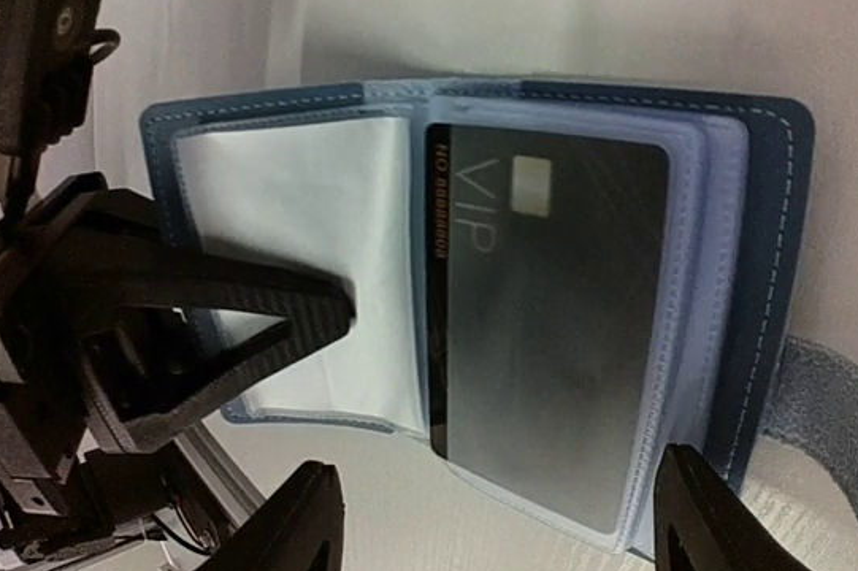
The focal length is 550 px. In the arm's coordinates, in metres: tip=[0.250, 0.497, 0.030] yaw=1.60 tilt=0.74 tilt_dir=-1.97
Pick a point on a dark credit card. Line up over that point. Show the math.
Dark credit card: at (547, 306)
Spot straight below the gripper: (542, 444)
Error right in the image ≈ 0.001 m
Error up in the image ≈ 0.032 m
Image right, in the arm's axes = (cos(yaw), sin(yaw)) = (cos(1.60), sin(1.60)) = (-0.029, 1.000)
Image up, in the arm's axes = (-sin(yaw), cos(yaw)) = (-1.000, -0.029)
Move = error right × image right + error up × image up = 0.001 × (-0.029, 1.000) + 0.032 × (-1.000, -0.029) = (-0.032, 0.000) m
Goal = tip + move = (0.250, 0.497) + (-0.032, 0.000) = (0.218, 0.497) m
Distance to move = √((-0.032)² + 0.000²) = 0.032 m
Already lined up (within 0.02 m)? 0.032 ≥ 0.02, so no
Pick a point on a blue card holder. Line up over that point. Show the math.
Blue card holder: at (769, 243)
Spot straight below the gripper: (542, 444)
Error right in the image ≈ 0.039 m
Error up in the image ≈ 0.048 m
Image right, in the arm's axes = (cos(yaw), sin(yaw)) = (cos(1.60), sin(1.60)) = (-0.029, 1.000)
Image up, in the arm's axes = (-sin(yaw), cos(yaw)) = (-1.000, -0.029)
Move = error right × image right + error up × image up = 0.039 × (-0.029, 1.000) + 0.048 × (-1.000, -0.029) = (-0.049, 0.038) m
Goal = tip + move = (0.250, 0.497) + (-0.049, 0.038) = (0.201, 0.535) m
Distance to move = √((-0.049)² + 0.038²) = 0.062 m
Already lined up (within 0.02 m)? 0.062 ≥ 0.02, so no
